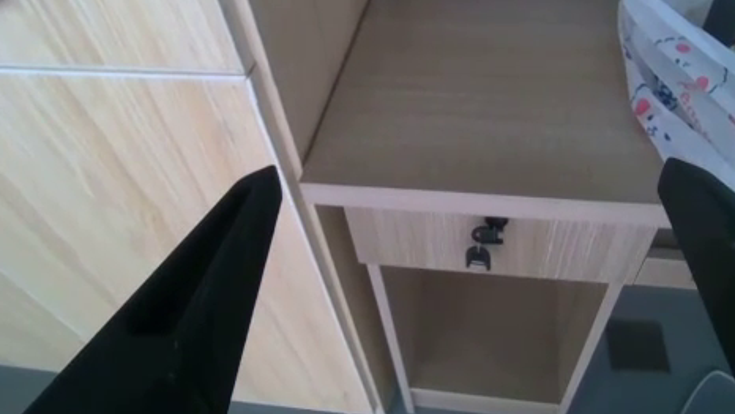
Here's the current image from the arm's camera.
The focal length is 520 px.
[request] does the surface at (549,152) sit further than 57 cm away from the lens
[reply] Nope.
[request] Which has more distance from the camera: the surface at (693,348) or the surface at (65,33)? Use a full sentence.
[reply] Of the pair the surface at (65,33) and the surface at (693,348), the one farther out is the surface at (693,348).
[request] Measure the surface at (108,125) to the surface at (21,146), straight line. Use a full sentence.
[reply] A string stretched from the surface at (108,125) to the surface at (21,146) would measure 10.3 cm.
[request] Which of these two is further from the camera: the surface at (395,378), the surface at (21,146)? Use a full sentence.
[reply] Of the pair the surface at (395,378) and the surface at (21,146), the one farther out is the surface at (395,378).
[request] What's the as-the-crow-flies distance from the surface at (395,378) to the surface at (693,348)? Reply in plain English.
[reply] Straight-line distance, the surface at (395,378) to the surface at (693,348): 58.5 cm.
[request] Estimate depth: the surface at (11,51). Use a full sentence.
[reply] The surface at (11,51) sits 39.7 cm from the camera.
[request] How far does the camera sit from the surface at (108,125)? Use a full sentence.
[reply] Looking through the camera, the surface at (108,125) is about 43.8 cm away.
